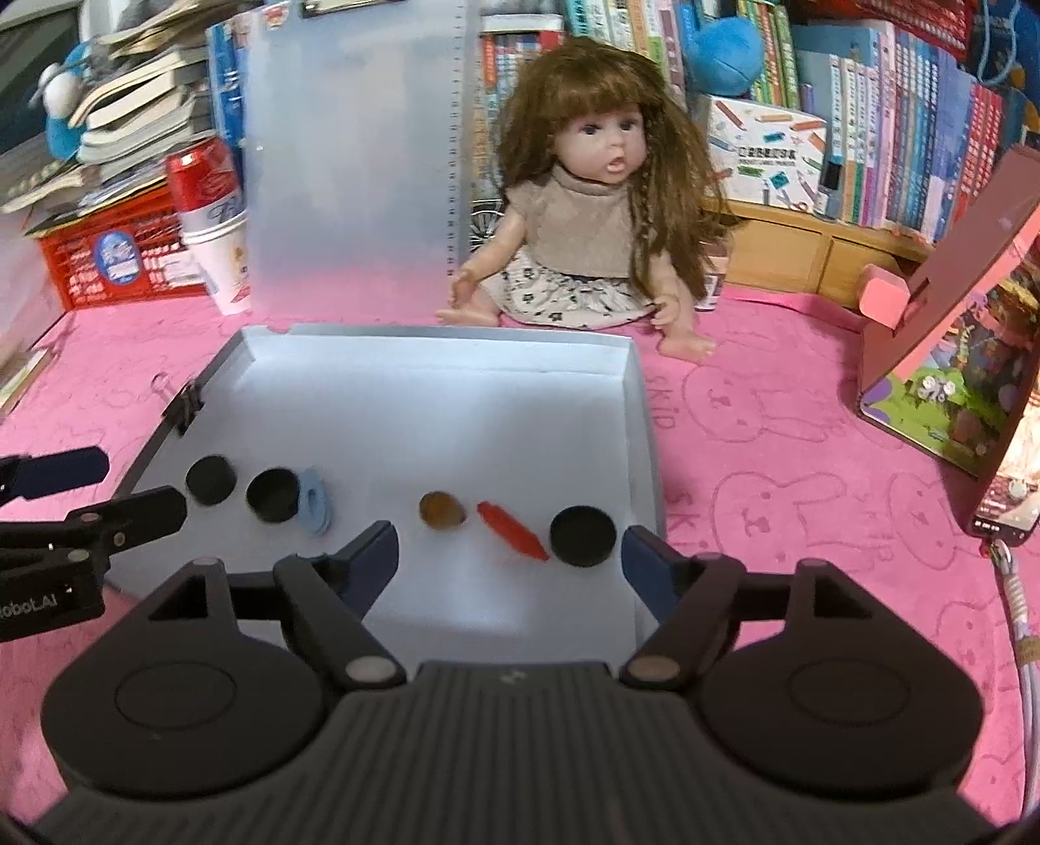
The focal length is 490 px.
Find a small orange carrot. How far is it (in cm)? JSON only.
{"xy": [521, 541], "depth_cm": 23.1}
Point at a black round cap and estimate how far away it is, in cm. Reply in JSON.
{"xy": [583, 535], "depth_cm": 23.4}
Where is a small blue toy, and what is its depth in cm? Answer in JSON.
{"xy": [723, 63], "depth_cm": 30.0}
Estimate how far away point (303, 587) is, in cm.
7.6
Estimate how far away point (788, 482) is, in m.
0.264
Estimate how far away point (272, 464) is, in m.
0.274
